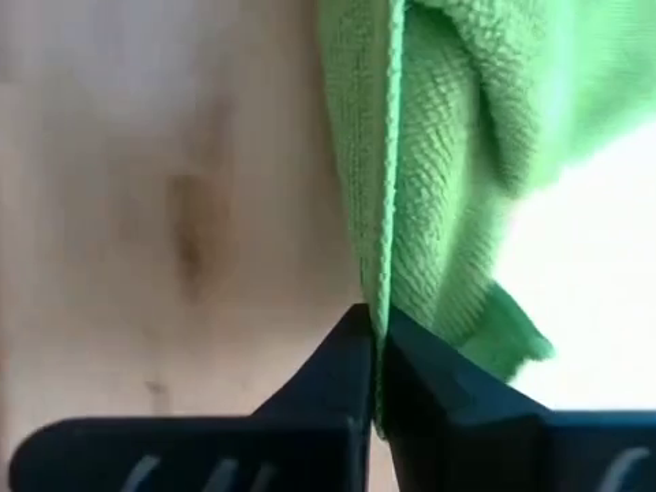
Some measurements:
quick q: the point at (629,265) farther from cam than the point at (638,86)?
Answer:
yes
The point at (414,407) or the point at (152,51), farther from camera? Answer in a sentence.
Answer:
The point at (152,51) is more distant.
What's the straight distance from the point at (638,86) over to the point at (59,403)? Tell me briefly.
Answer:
Just about 197 mm.
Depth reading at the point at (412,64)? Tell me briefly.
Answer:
114 mm.
